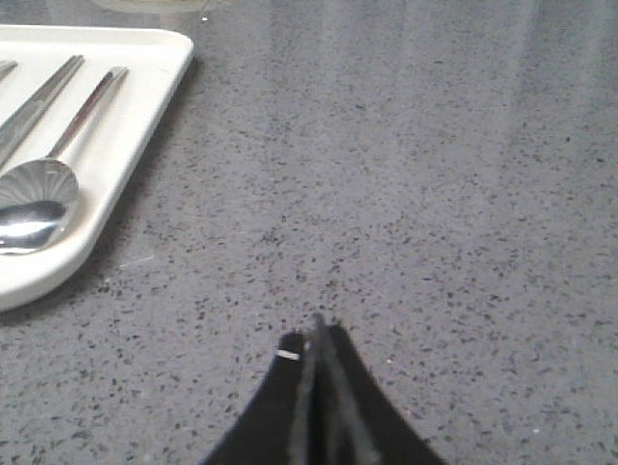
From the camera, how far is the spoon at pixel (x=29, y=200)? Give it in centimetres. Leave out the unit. 24
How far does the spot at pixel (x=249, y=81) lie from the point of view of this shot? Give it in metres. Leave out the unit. 0.37
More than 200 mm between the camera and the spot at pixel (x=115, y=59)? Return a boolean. true
